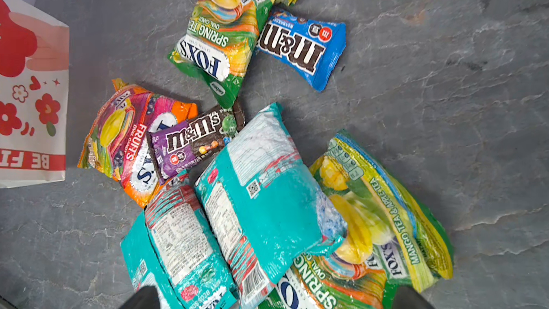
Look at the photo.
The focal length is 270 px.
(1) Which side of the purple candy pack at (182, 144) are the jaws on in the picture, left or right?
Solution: right
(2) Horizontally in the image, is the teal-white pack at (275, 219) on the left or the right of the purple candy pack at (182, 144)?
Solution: right
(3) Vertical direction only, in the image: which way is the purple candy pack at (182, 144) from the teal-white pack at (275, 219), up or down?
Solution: up
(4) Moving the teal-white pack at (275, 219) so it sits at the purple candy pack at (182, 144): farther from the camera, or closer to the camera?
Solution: farther
